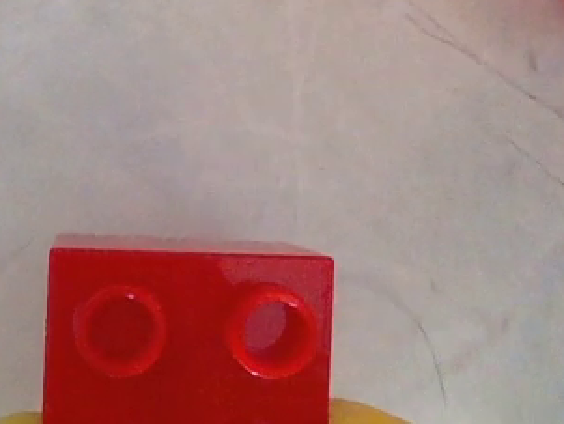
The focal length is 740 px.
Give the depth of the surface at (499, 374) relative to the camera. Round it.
roughly 13 cm
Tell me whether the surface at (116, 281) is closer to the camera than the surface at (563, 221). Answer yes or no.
yes
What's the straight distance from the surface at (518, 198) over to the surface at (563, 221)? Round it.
roughly 1 cm
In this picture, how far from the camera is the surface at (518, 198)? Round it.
roughly 13 cm
